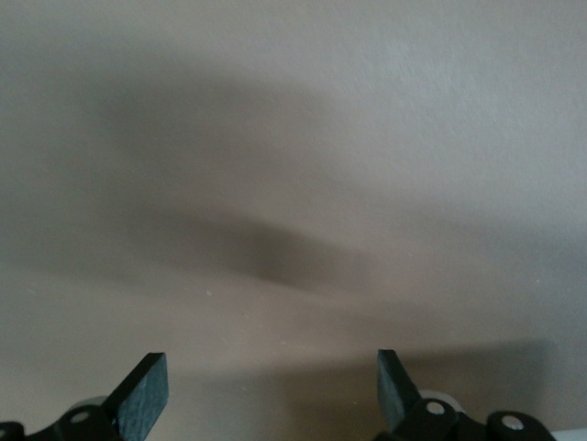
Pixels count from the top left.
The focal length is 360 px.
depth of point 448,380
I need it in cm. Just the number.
26.1
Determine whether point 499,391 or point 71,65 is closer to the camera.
point 71,65
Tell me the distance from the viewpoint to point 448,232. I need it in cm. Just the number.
21.9
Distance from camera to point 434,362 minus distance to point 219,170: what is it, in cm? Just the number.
5.0
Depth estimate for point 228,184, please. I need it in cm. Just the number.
20.8
